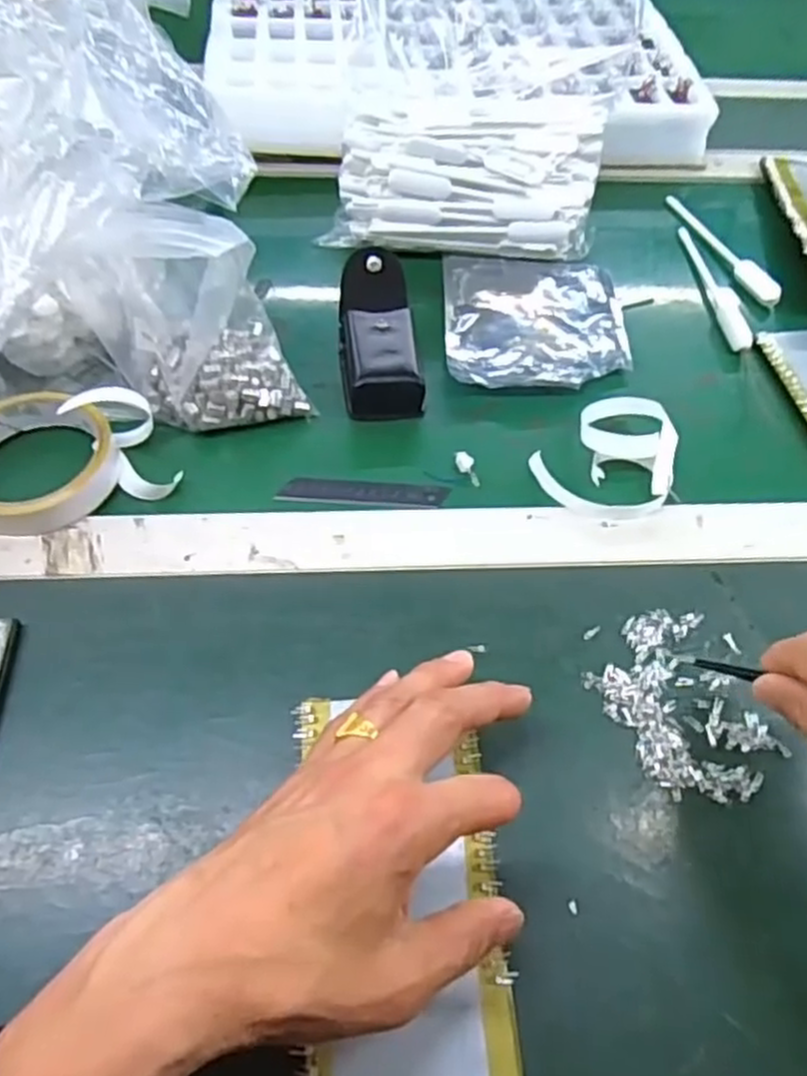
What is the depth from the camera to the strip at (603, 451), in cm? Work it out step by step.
Edges: (529, 458), (675, 458)
Physical size across the line of sight: about 8.9 cm
Apparent size = 675 - 529 = 146 px
Focal length: about 760 px
Distance = focal length * physical size / apparent size = 760 * 8.9 / 146 = 46.3 cm
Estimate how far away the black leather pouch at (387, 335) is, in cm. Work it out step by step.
Edges: (364, 248), (388, 420)
Physical size across the line of sight: about 11.7 cm
Apparent size = sqrt((388 - 364)^2 + (420 - 248)^2) = 174 px
Distance = focal length * physical size / apparent size = 760 * 11.7 / 174 = 51.1 cm
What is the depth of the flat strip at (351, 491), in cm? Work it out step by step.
Edges: (280, 489), (445, 499)
Physical size across the line of sight: about 10.0 cm
Apparent size = sqrt((445 - 280)^2 + (499 - 489)^2) = 165 px
Distance = focal length * physical size / apparent size = 760 * 10.0 / 165 = 46.1 cm
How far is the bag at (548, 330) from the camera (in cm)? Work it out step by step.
Edges: (444, 322), (623, 322)
Physical size across the line of sight: about 12.6 cm
Apparent size = 623 - 444 = 179 px
Distance = focal length * physical size / apparent size = 760 * 12.6 / 179 = 53.5 cm
